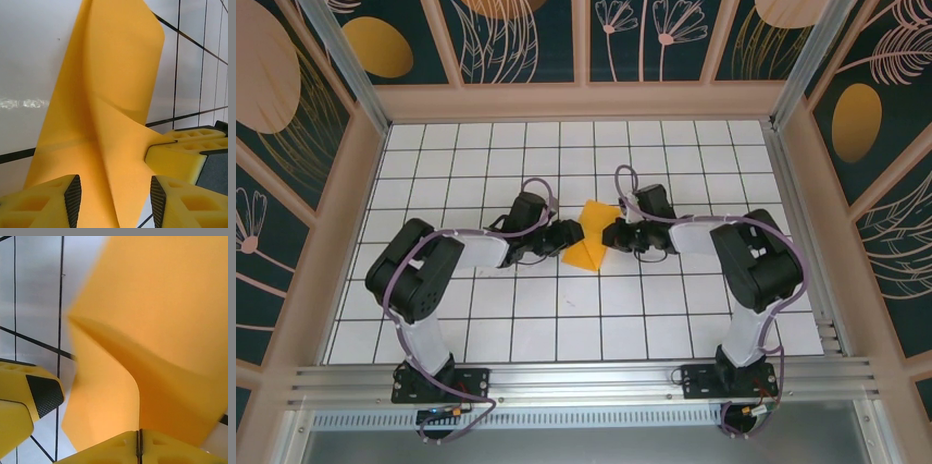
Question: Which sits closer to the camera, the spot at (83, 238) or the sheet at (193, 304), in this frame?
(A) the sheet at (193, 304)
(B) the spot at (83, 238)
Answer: (A)

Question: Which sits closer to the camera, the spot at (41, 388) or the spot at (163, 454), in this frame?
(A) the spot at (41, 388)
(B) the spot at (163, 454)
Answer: (B)

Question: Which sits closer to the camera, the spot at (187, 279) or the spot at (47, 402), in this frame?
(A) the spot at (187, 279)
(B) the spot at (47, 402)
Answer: (A)

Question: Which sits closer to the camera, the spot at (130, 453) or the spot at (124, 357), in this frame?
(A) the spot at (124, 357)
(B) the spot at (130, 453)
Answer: (B)

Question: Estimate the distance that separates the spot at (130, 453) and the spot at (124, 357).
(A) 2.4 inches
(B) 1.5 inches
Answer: (A)

